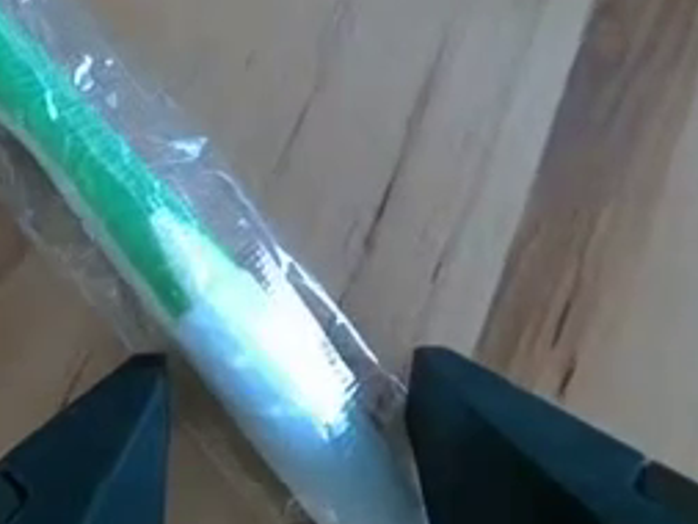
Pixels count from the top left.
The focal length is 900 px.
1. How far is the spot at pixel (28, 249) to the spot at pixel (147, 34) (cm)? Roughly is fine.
They're about 3cm apart.
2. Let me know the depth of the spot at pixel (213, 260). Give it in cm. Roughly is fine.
The depth is 10cm.
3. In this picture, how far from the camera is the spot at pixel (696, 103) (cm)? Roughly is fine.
The camera is 12cm from the spot at pixel (696, 103).
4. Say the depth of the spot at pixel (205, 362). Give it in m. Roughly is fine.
The spot at pixel (205, 362) sits about 0.10m away.
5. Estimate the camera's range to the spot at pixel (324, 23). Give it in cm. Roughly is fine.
11cm, roughly.
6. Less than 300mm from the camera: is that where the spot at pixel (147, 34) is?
Yes
